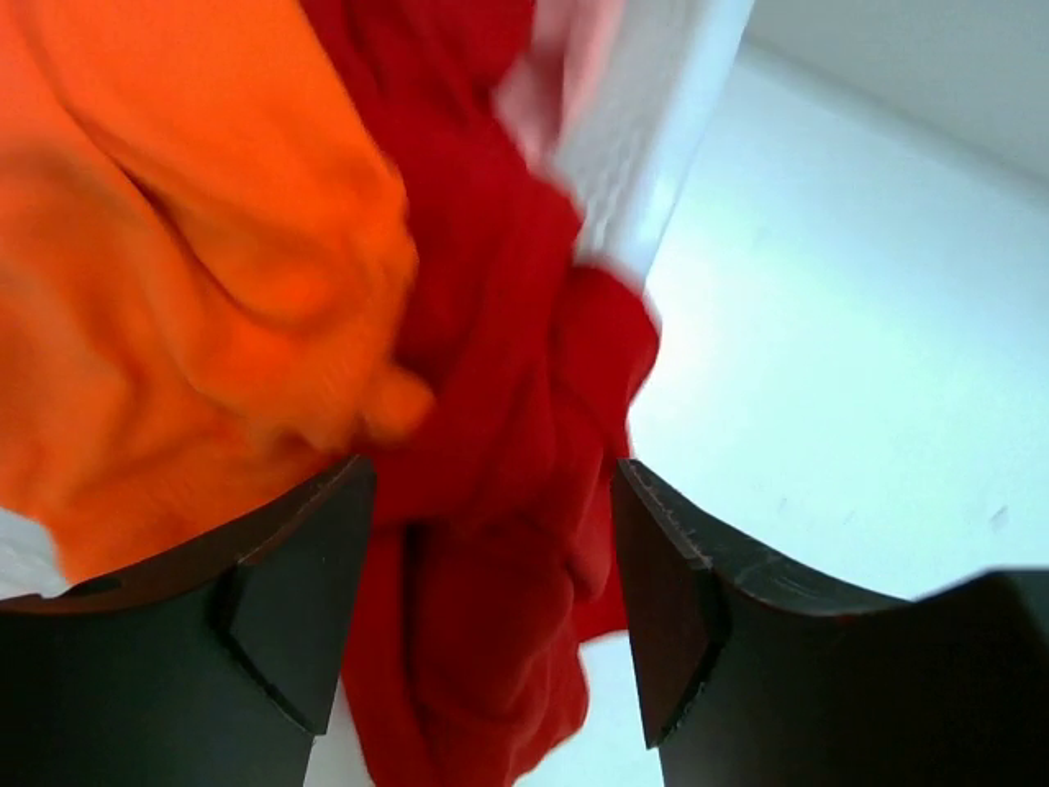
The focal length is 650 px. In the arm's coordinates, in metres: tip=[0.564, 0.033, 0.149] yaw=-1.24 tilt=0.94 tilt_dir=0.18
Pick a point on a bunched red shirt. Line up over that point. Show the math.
Bunched red shirt: at (477, 295)
Where the gripper would land: (474, 465)
Offset right in the image ≈ 0.000 m
Offset up in the image ≈ 0.046 m
Image right, in the arm's axes = (cos(yaw), sin(yaw)) = (cos(-1.24), sin(-1.24)) = (0.325, -0.946)
Image up, in the arm's axes = (-sin(yaw), cos(yaw)) = (0.946, 0.325)
Move = offset right * image right + offset up * image up = 0.000 * (0.325, -0.946) + 0.046 * (0.946, 0.325) = (0.044, 0.015) m
Goal = tip + move = (0.564, 0.033) + (0.044, 0.015) = (0.608, 0.048) m
Distance to move = sqrt(0.044^2 + 0.015^2) = 0.046 m
Lined up before moving (within 0.02 m)? 0.046 >= 0.02, so no
